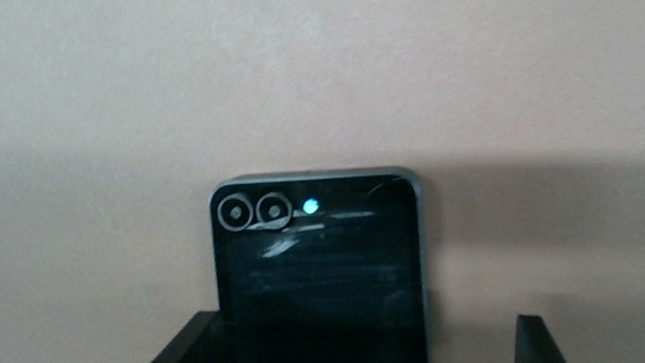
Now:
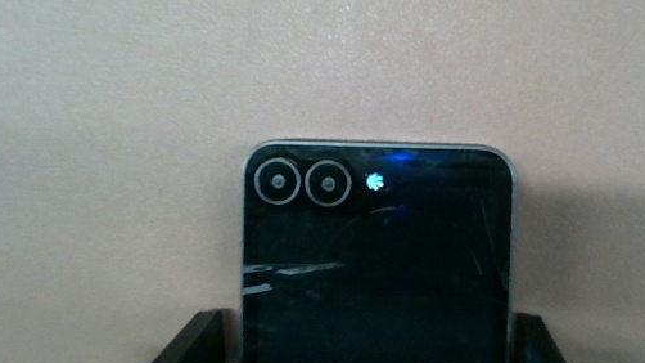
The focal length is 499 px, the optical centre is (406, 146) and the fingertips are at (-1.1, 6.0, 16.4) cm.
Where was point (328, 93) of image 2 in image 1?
[273, 135]
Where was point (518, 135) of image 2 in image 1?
[428, 149]
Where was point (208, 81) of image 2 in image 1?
[178, 133]
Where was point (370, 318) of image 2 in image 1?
[319, 311]
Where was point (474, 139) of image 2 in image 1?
[391, 159]
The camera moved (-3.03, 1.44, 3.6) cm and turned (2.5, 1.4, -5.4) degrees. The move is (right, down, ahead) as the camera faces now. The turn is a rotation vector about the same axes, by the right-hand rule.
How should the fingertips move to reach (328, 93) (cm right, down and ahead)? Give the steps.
Match in image 1: (273, 135)
Lens distortion: small
Corrected for the turn = (273, 135) rotated by (-2.5, -1.4, 5.4) degrees = (261, 144)
Shift in x = 261 − 328 = -67 px
Pixels from centre = 261 − 406 = -145 px
Depth = (focal length × move right − pixels from centre × move ahead) / shift = (499 × (-3.03) − (-145) × 3.6) / (-67) = (-1511.97 − (-522)) / (-67) = -989.97 / (-67) = 14.8 cm
Right of the camera = (x − centre x) × depth / focal length = (328 − 406) × 14.8 / 499 = -2.3 cm
Down from the camera = (y − centre y) × depth / focal length = (93 − 146) × 14.8 / 499 = -1.6 cm
From the fingertips = (right, down, depth) − fingertips = (-2.3, -1.6, 14.8) − (-1.1, 6.0, 16.4) = (-1.2, -7.6, -1.6) cm
If I closed now, would that point be between the fingertips? no
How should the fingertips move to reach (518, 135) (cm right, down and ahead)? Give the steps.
Match in image 1: (428, 149)
Lens distortion: small
Corrected for the turn = (428, 149) rotated by (-2.5, -1.4, 5.4) degrees = (414, 172)
Shift in x = 414 − 518 = -104 px
Pixels from centre = 414 − 406 = 8 px
Depth = (focal length × move right − pixels from centre × move ahead) / shift = (499 × (-3.03) − 8 × 3.6) / (-104) = (-1511.97 − 28.8) / (-104) = -1540.77 / (-104) = 14.8 cm
Right of the camera = (x − centre x) × depth / focal length = (518 − 406) × 14.8 / 499 = 3.3 cm
Down from the camera = (y − centre y) × depth / focal length = (135 − 146) × 14.8 / 499 = -0.3 cm
From the fingertips = (right, down, depth) − fingertips = (3.3, -0.3, 14.8) − (-1.1, 6.0, 16.4) = (4.4, -6.3, -1.6) cm
If I closed now, would that point be between the fingertips? no
